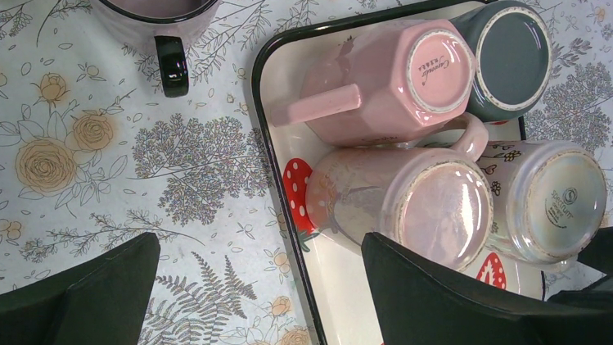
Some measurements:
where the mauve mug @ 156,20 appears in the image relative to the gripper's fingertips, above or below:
above
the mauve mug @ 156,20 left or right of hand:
left
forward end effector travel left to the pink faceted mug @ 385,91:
9.3 centimetres
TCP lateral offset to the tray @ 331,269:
right by 6.1 centimetres
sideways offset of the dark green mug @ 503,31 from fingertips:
right by 16.6 centimetres
